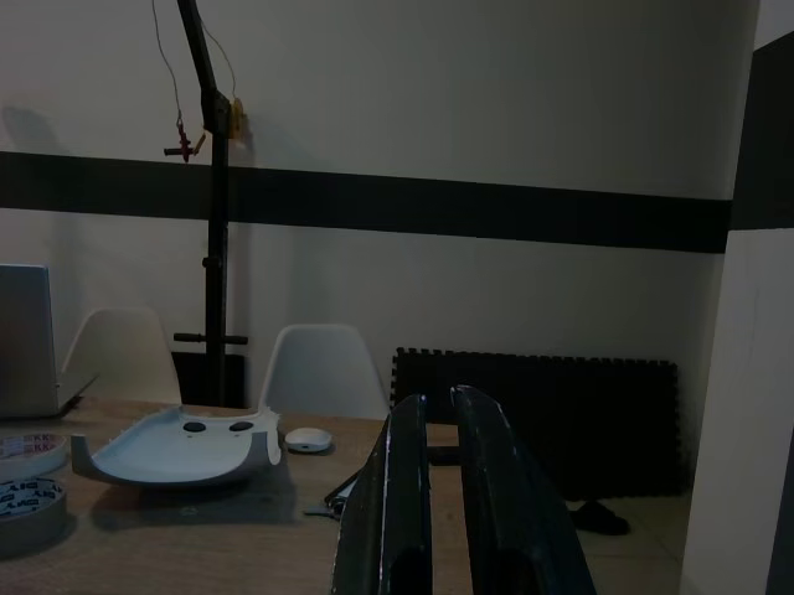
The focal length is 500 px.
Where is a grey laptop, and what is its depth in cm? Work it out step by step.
Position in the image: (51, 389)
Edges: (47, 270), (47, 415)
Apparent size = 415 - 270 = 145 px
Real size: about 21.6 cm
Distance from the camera = focal length * real size / apparent size = 500 * 21.6 / 145 = 74.5 cm
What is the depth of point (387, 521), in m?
0.069
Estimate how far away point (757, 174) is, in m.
0.635
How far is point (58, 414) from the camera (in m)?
0.759
